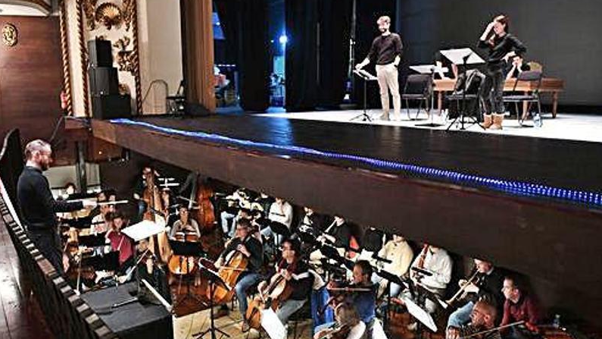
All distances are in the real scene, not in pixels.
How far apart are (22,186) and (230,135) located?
190 centimetres

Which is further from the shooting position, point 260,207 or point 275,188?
point 260,207

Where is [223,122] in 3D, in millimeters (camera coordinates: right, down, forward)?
(-982, -597, 6682)

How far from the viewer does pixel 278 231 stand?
582 centimetres

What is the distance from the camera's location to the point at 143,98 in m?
8.76

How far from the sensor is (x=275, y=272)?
223 inches

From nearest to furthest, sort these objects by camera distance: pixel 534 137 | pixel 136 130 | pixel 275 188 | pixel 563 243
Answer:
pixel 563 243 < pixel 275 188 < pixel 534 137 < pixel 136 130

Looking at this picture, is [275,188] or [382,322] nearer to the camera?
[275,188]

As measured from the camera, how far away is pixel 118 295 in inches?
190

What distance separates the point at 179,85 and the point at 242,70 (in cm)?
280

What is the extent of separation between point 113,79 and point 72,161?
2.15 meters

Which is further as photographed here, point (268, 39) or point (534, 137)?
point (268, 39)

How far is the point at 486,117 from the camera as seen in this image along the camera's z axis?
20.0 feet

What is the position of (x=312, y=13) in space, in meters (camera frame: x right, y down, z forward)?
(0.26, -3.61, 12.12)

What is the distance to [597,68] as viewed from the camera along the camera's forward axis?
952cm

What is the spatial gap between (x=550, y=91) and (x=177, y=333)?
6.84 metres

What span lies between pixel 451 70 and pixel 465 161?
805 cm

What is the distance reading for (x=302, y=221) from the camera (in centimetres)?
748

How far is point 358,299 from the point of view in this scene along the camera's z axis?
4.48 metres

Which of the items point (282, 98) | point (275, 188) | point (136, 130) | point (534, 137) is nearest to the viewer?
point (275, 188)

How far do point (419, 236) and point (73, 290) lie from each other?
1533mm

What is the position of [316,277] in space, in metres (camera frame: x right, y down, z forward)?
(0.16, 1.15, 5.62)

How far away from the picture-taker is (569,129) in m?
6.20
